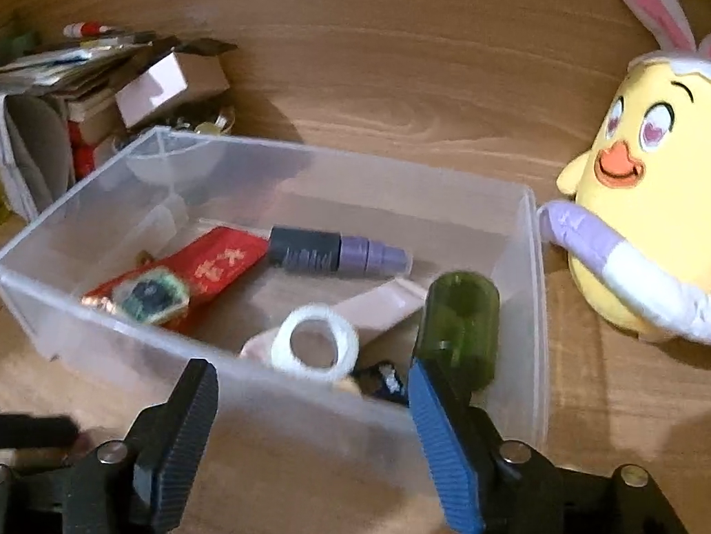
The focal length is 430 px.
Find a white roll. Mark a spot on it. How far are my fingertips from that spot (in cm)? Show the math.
Where the fingertips would meet: at (313, 383), depth ≈ 12.9 cm
White roll: at (281, 356), depth ≈ 18.8 cm
Forward = object depth − fingertip depth = 18.8 − 12.9 = 5.9 cm
Right of the fingertips ≈ -1.4 cm
Down from the fingertips ≈ 0.4 cm
Distance = √(forward² + right² + down²) = √(5.9² + (-1.4)² + 0.4²) = 6.1 cm
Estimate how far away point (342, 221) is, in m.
0.279
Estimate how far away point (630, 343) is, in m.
0.220
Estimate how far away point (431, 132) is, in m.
0.329
